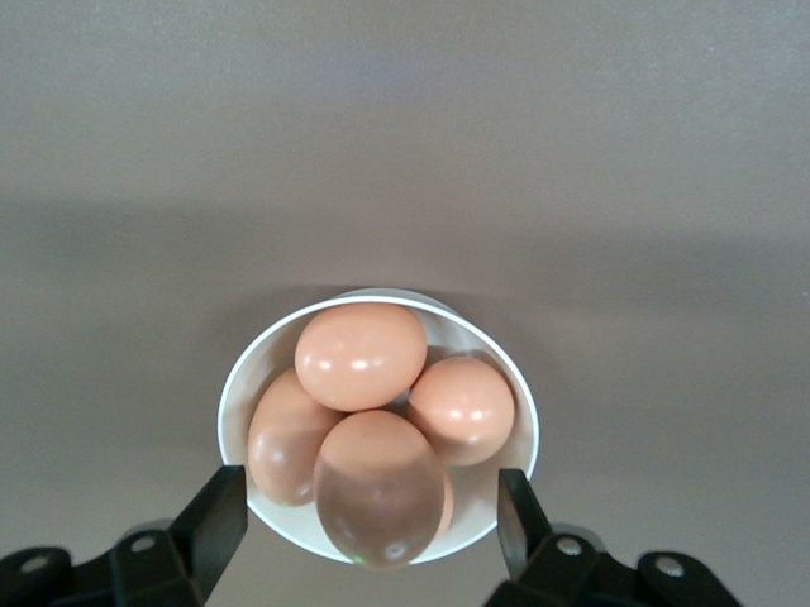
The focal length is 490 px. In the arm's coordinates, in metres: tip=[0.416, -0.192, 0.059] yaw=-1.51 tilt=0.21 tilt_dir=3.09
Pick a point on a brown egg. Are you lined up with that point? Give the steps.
Brown egg: pixel (377, 471)
Where the gripper would land: (375, 483)
Error right in the image: about 0.001 m
Error up in the image: about 0.005 m
Image right, in the arm's axes = (cos(yaw), sin(yaw)) = (cos(-1.51), sin(-1.51)) = (0.061, -0.998)
Image up, in the arm's axes = (-sin(yaw), cos(yaw)) = (0.998, 0.061)
Move = error right * image right + error up * image up = 0.001 * (0.061, -0.998) + 0.005 * (0.998, 0.061) = (0.005, -0.001) m
Goal = tip + move = (0.416, -0.192) + (0.005, -0.001) = (0.421, -0.193) m
Length of the move = sqrt(0.005^2 + (-0.001)^2) = 0.005 m
Lined up (within 0.02 m)? 0.005 < 0.02, so yes
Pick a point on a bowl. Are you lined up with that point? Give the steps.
Bowl: pixel (268, 357)
Where the gripper would land: (375, 483)
Error right in the image: about -0.044 m
Error up in the image: about 0.029 m
Image right, in the arm's axes = (cos(yaw), sin(yaw)) = (cos(-1.51), sin(-1.51)) = (0.061, -0.998)
Image up, in the arm's axes = (-sin(yaw), cos(yaw)) = (0.998, 0.061)
Move = error right * image right + error up * image up = -0.044 * (0.061, -0.998) + 0.029 * (0.998, 0.061) = (0.026, 0.046) m
Goal = tip + move = (0.416, -0.192) + (0.026, 0.046) = (0.442, -0.146) m
Length of the move = sqrt(0.026^2 + 0.046^2) = 0.053 m
Lined up (within 0.02 m)? 0.053 >= 0.02, so no
